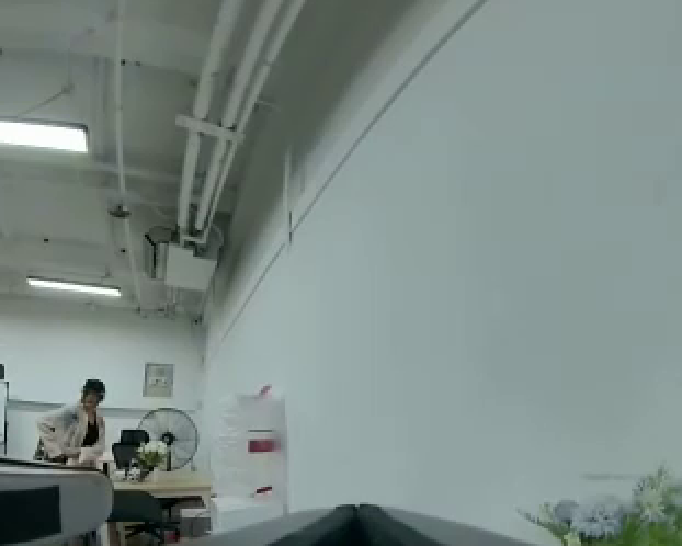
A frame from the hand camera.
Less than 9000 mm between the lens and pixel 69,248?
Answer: yes
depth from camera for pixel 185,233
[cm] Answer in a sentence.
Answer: Along the camera's viewing axis, pixel 185,233 is 299.2 cm out.
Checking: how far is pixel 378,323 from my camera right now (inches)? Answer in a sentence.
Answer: The camera is separated from pixel 378,323 by 35.8 in.
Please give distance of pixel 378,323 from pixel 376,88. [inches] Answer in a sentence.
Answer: The distance separating pixel 378,323 and pixel 376,88 is roughly 35.5 in.
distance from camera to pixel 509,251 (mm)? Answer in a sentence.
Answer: The distance between the lens and pixel 509,251 is 576 mm.
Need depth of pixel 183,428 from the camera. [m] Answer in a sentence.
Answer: From the viewpoint of this photo, pixel 183,428 is 3.894 m away.
